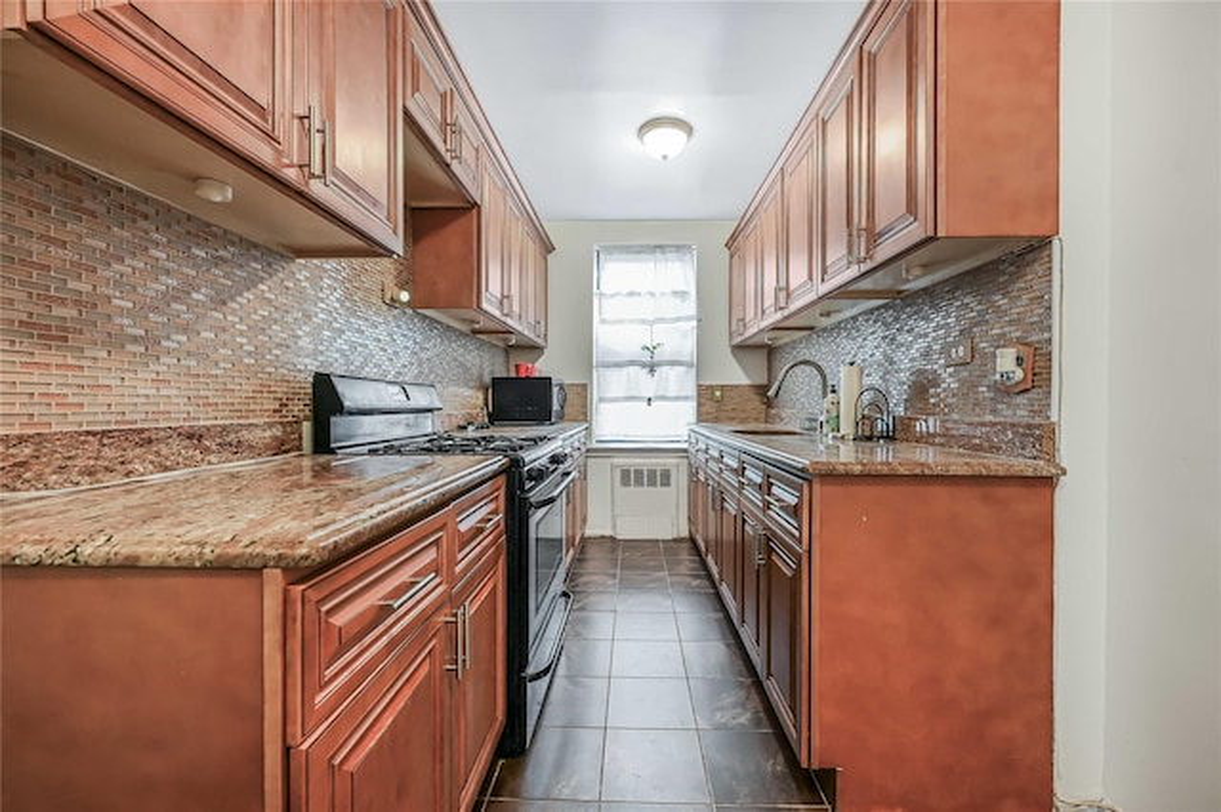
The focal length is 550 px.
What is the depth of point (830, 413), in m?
2.539
